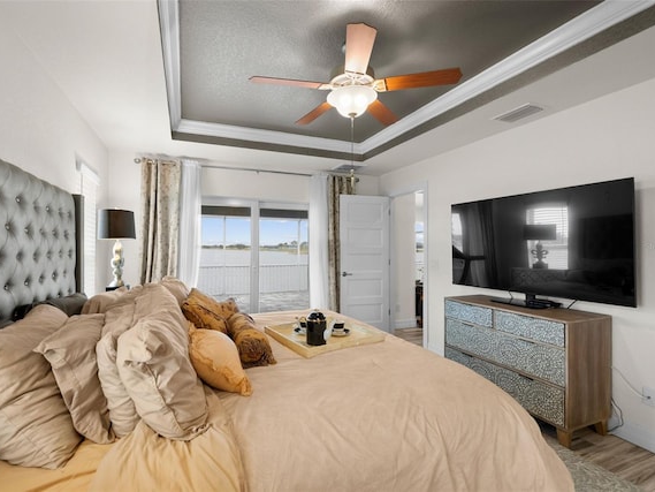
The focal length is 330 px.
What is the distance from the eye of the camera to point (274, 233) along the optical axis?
5.03 metres

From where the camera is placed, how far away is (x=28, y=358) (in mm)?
1071

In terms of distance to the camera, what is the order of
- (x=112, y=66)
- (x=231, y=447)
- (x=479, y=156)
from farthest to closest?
1. (x=479, y=156)
2. (x=112, y=66)
3. (x=231, y=447)

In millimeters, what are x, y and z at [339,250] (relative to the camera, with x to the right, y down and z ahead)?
(168, 70, 5078)

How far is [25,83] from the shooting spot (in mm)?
1851

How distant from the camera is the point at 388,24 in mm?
2104

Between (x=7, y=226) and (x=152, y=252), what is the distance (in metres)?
2.76

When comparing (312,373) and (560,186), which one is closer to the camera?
(312,373)

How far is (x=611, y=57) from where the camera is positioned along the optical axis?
6.77 feet

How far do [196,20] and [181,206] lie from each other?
102 inches

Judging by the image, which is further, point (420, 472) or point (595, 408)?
point (595, 408)

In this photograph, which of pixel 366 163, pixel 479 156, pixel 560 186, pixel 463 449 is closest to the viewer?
pixel 463 449

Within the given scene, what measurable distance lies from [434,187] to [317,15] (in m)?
2.75

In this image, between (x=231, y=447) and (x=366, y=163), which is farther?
(x=366, y=163)

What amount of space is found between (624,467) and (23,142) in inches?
160

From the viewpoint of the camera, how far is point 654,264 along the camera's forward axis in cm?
233

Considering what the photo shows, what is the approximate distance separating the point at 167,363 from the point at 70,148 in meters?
2.37

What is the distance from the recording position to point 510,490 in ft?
4.43

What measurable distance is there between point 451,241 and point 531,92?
1770 mm

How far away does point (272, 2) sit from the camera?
1.91 meters

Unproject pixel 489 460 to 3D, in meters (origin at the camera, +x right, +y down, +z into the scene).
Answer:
(0.65, 0.86, 1.36)

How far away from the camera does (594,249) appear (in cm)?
249

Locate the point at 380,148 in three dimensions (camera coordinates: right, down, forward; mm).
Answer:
(654, -1218, 4186)
